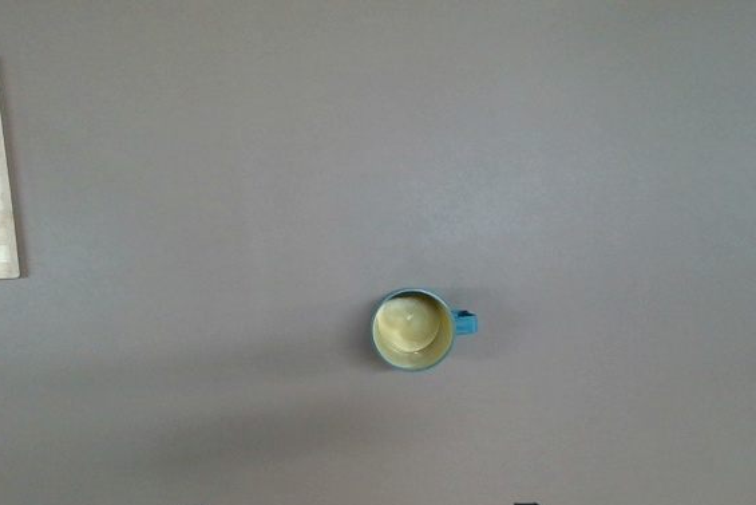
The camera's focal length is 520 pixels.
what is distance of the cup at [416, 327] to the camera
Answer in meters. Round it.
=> Maybe 0.60 meters.
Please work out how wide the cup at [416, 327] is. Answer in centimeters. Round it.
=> Around 10 centimeters across.
